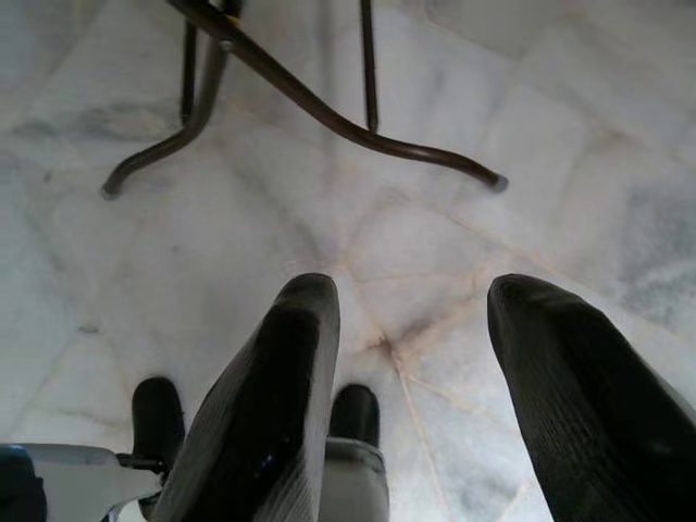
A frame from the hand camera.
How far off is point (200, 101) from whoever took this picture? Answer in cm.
51.9 centimetres.
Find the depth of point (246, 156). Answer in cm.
74.6 centimetres.
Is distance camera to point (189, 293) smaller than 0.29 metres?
No.
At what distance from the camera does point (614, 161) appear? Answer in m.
0.704 metres.
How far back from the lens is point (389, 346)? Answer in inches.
25.6 inches.
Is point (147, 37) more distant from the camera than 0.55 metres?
Yes.
